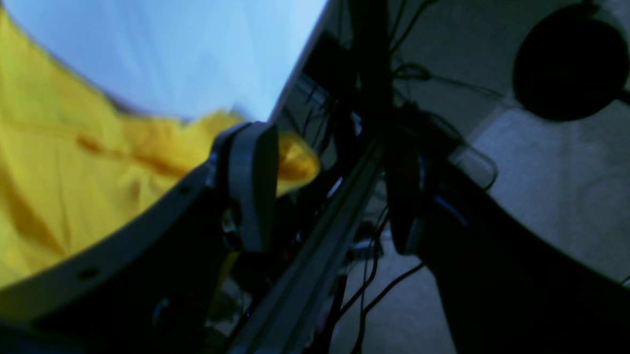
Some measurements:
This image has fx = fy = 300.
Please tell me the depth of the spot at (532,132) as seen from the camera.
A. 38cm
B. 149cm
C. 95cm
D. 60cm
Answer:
D
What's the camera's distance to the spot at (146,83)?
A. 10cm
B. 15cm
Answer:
B
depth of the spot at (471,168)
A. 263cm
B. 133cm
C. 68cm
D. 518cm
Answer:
C
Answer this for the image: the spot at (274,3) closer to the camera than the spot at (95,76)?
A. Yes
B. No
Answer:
A
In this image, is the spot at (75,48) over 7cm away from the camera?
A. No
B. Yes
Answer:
B
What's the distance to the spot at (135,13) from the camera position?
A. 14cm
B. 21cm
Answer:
A
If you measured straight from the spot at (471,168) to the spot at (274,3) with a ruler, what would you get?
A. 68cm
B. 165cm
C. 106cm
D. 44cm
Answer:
A
